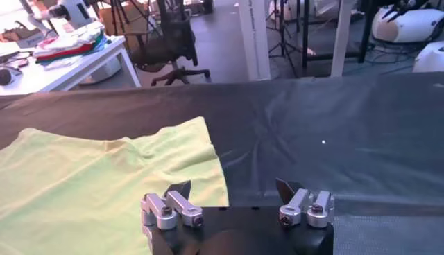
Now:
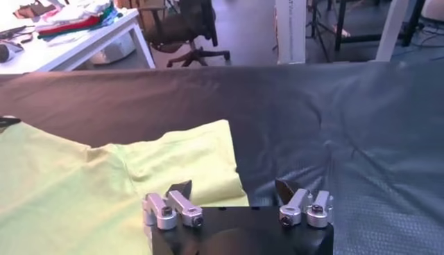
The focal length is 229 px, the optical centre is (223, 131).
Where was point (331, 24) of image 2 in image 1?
[299, 44]
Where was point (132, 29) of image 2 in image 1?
[120, 53]
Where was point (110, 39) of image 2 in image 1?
[101, 63]
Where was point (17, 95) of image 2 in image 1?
[27, 112]
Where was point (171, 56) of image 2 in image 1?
[155, 75]
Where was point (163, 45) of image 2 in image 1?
[147, 65]
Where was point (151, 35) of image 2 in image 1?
[136, 56]
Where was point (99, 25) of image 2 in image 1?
[91, 51]
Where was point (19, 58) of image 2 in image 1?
[20, 81]
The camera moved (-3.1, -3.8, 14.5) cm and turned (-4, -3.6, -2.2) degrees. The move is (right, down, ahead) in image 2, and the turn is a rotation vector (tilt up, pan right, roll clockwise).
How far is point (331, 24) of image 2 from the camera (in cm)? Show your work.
In image 1: (299, 44)
Lens distortion: small
With the camera's turn undone = (299, 44) rotated by (4, 3.6, 2.2) degrees = (322, 26)
Shift in x = 322 - 331 = -9 px, too small to triangulate
Estimated depth ≈ 226.7 cm
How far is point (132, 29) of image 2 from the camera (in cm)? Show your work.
In image 1: (120, 53)
Lens distortion: small
With the camera's turn undone = (120, 53) rotated by (4, 3.6, 2.2) degrees = (138, 33)
Shift in x = 138 - 132 = 6 px, too small to triangulate
Estimated depth ≈ 105.4 cm
